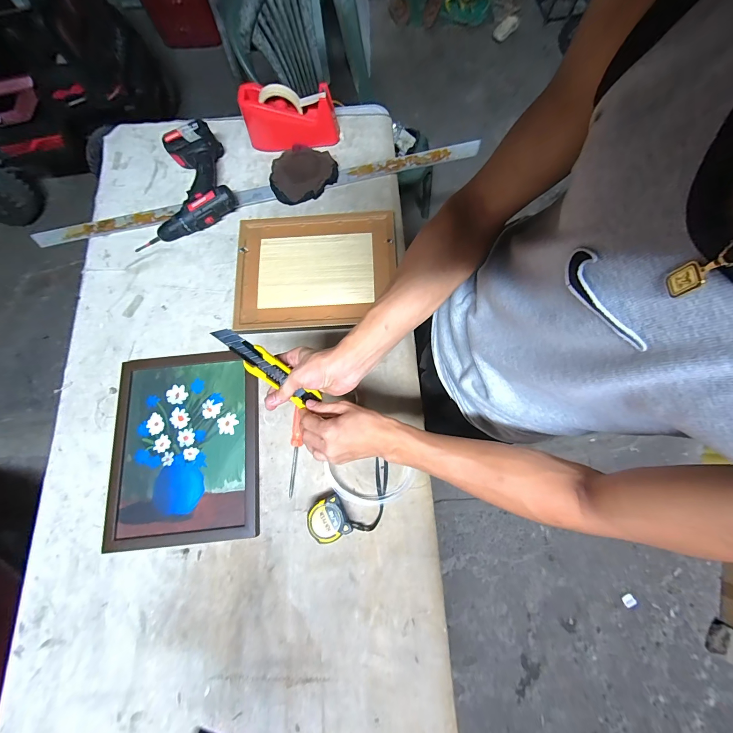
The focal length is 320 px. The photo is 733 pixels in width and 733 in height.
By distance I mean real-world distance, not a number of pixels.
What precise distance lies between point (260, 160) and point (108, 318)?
1.633 feet

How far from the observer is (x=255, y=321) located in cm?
65.4

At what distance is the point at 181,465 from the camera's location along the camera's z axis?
0.582 metres

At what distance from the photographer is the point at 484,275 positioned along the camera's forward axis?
0.389 meters

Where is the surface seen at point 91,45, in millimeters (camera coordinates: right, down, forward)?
(-1044, -1218, 1217)

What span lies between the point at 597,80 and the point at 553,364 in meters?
0.196

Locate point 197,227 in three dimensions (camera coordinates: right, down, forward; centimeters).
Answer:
(-37.5, -30.8, 71.3)

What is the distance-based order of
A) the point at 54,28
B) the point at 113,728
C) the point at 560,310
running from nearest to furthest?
the point at 560,310 < the point at 113,728 < the point at 54,28

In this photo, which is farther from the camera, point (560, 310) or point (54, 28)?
point (54, 28)

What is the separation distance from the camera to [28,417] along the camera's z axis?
1398mm

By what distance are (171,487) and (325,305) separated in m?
0.439

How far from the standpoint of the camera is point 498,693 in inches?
44.08

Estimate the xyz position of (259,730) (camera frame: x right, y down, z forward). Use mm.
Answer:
(-166, 562, 495)

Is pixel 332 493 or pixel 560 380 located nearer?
pixel 560 380

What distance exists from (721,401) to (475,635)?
1.384 metres

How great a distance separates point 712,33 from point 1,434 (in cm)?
211.1

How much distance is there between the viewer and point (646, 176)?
0.170 metres

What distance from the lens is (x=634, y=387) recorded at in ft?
0.704

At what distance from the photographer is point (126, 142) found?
30.88 inches

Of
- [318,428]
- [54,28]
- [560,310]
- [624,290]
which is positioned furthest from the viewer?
[54,28]

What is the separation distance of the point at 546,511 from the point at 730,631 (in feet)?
4.966

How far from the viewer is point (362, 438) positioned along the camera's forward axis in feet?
1.261

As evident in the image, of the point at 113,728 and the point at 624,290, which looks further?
the point at 113,728
